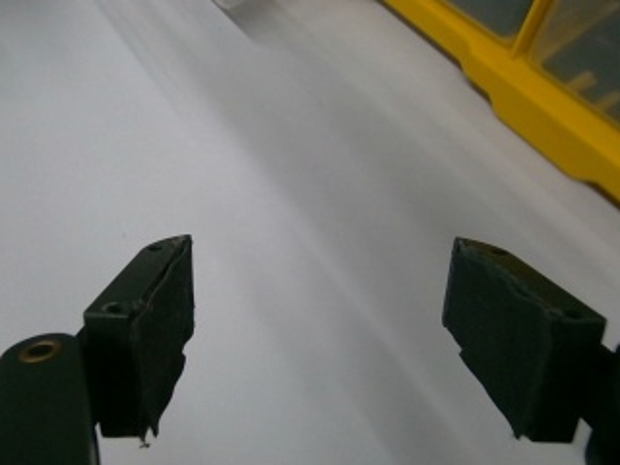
(1) Say the depth of point [483, 402]. In inches, please.
Solution: ~6.6 inches
(2) Could you estimate how far point [475, 425] is from the camera in inches?
Solution: ~6.5 inches
(3) In this picture, how far from the camera is point [167, 204] in inches?
Solution: ~8.5 inches
(4) what is distance of point [402, 334] to the camera
In inches, please.
Solution: ~7.1 inches
(5) Looking at this photo, what's the depth of point [305, 82] in inches?
Solution: ~9.4 inches
(6) Estimate the distance between the camera and point [128, 51]. In inches, please.
Solution: ~10.4 inches
(7) How far off is point [231, 78] from whoever took this picture in inches?
Solution: ~9.7 inches
